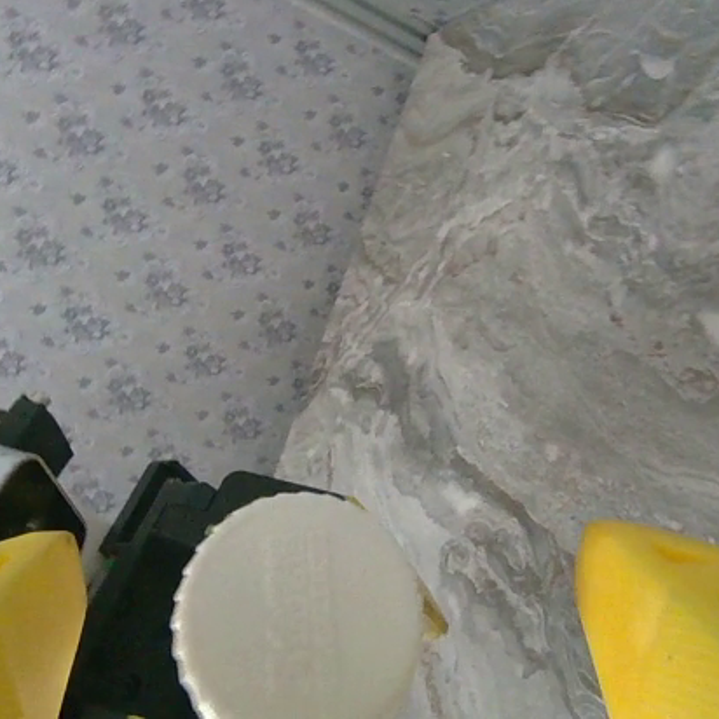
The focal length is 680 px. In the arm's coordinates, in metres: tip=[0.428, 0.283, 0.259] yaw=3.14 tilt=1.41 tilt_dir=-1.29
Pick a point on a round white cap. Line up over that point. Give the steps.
Round white cap: pixel (297, 618)
Where the gripper would land: right of the picture
Gap right in the picture ≈ -0.022 m
Gap up in the picture ≈ 0.001 m
Picture right, in the arm's axes = (cos(yaw), sin(yaw)) = (cos(3.14), sin(3.14)) = (-1.000, 0.002)
Picture up, in the arm's axes = (-sin(yaw), cos(yaw)) = (-0.002, -1.000)
Move = gap right × picture right + gap up × picture up = -0.022 × (-1.000, 0.002) + 0.001 × (-0.002, -1.000) = (0.022, -0.001) m
Goal = tip + move = (0.428, 0.283) + (0.022, -0.001) = (0.450, 0.282) m
Distance to move = √(0.022² + (-0.001)²) = 0.022 m
Lined up already (within 0.02 m)? 0.022 ≥ 0.02, so no
